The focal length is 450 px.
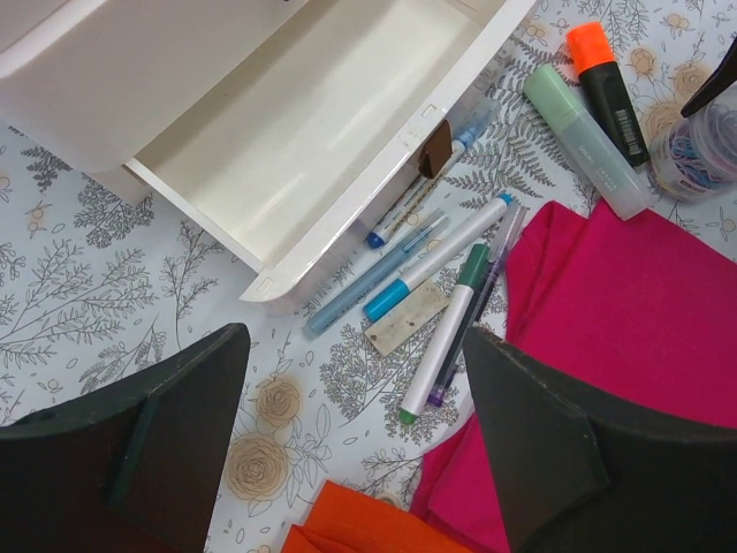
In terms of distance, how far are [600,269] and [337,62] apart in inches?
8.93

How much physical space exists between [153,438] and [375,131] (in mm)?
270

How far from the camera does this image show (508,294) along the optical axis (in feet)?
0.96

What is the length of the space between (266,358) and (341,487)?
8.9 cm

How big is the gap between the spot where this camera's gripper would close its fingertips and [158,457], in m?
0.08

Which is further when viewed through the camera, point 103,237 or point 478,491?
point 103,237

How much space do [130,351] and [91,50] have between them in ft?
0.60

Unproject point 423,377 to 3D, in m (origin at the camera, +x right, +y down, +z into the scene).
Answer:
(0.039, 0.059, 0.277)

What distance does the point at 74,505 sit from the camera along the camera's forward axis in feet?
0.20

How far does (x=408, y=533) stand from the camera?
248 mm

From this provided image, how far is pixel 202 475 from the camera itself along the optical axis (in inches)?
4.25

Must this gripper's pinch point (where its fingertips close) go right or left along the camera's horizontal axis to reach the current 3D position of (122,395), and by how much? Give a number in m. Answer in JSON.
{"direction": "left", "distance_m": 0.044}

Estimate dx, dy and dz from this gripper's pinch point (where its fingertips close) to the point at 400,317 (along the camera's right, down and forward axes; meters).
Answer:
(0.027, 0.005, 0.131)

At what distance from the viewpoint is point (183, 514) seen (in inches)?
3.82

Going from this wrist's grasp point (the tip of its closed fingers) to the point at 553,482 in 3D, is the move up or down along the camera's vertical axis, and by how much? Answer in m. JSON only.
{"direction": "down", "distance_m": 0.019}

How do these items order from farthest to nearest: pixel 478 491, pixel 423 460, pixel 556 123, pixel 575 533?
pixel 556 123 > pixel 423 460 > pixel 478 491 > pixel 575 533

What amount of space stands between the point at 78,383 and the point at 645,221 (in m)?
0.38

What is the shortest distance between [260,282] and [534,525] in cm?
15.9

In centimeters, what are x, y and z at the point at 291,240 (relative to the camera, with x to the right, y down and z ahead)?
(-4.4, -2.7, 29.8)

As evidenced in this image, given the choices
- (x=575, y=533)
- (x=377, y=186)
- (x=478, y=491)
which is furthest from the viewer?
(x=478, y=491)

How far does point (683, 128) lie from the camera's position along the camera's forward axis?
0.937ft

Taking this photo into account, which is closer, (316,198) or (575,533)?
(575,533)

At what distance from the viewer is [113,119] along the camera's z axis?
19.6 centimetres

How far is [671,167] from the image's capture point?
11.65 inches

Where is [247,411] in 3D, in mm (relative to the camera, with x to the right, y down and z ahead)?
(-70, 81, 280)

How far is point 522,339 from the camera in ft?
0.90
